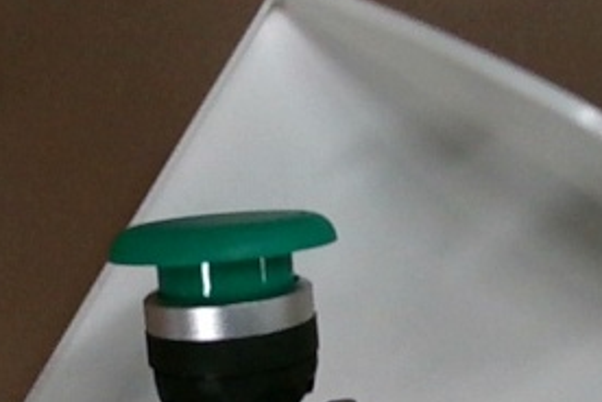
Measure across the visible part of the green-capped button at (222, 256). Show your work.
Real size ~ 1.4 cm
Edges: (219, 215), (227, 302)
Size in the image = sqrt((227 - 219)**2 + (302 - 215)**2) = 87 px
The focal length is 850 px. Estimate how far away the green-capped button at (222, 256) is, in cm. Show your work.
Distance = focal length * real size / size in the image = 850 * 1.4 / 87 = 13.7 cm
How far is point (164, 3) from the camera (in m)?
0.314
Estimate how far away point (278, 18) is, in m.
0.229
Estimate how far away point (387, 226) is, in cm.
23.8
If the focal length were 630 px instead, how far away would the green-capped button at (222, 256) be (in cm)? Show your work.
Distance = focal length * real size / size in the image = 630 * 1.4 / 87 = 10.1 cm
